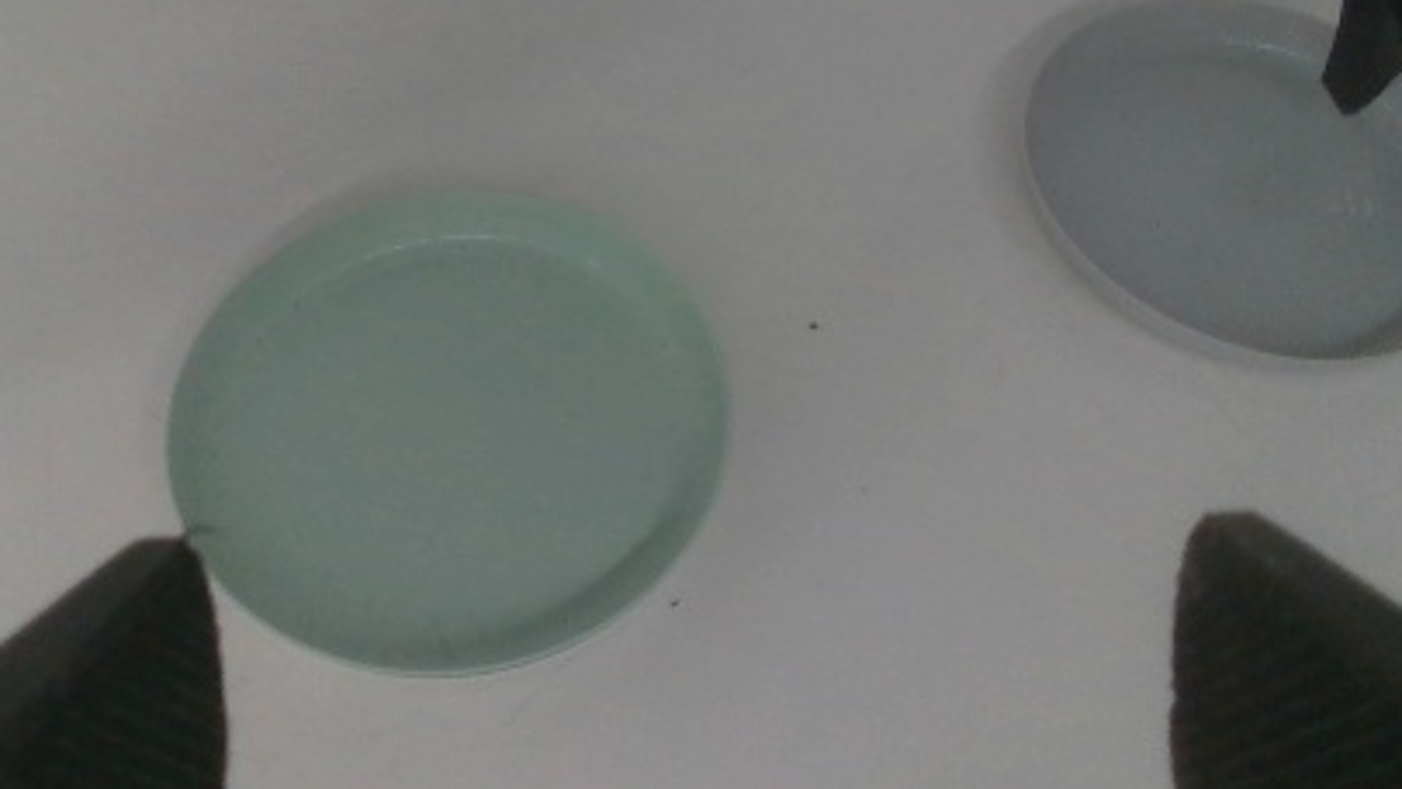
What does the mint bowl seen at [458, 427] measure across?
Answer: roughly 18.8 centimetres
